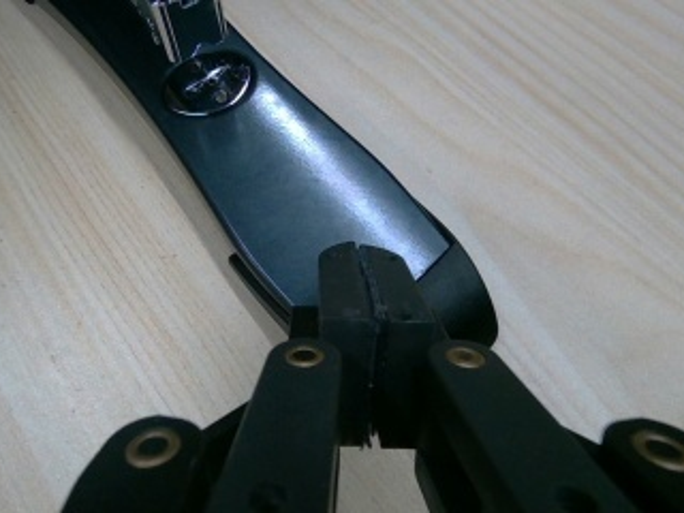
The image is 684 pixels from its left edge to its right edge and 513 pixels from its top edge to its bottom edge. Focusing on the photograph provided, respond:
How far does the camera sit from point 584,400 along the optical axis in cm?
12.5

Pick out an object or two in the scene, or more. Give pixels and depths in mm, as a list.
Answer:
- metal fitting (206, 82): 136 mm

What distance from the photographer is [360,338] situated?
0.248ft

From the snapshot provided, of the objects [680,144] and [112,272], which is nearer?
[112,272]

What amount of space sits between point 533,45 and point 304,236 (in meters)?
0.12

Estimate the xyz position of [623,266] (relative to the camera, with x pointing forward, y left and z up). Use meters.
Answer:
(0.140, -0.082, -0.003)

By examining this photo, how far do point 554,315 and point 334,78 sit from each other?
103mm

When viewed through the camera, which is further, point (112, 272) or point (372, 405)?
point (112, 272)

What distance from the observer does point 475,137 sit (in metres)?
0.15

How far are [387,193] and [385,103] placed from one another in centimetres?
4.6

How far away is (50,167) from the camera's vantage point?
0.14 meters

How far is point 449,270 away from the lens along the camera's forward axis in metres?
0.11

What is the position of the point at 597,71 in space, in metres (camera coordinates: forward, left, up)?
(0.169, -0.090, 0.065)

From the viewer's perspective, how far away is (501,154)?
0.15 meters

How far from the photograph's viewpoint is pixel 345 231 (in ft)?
0.40

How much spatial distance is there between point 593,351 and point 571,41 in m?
0.11

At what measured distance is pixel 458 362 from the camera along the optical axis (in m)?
0.07

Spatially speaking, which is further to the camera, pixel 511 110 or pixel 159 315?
pixel 511 110
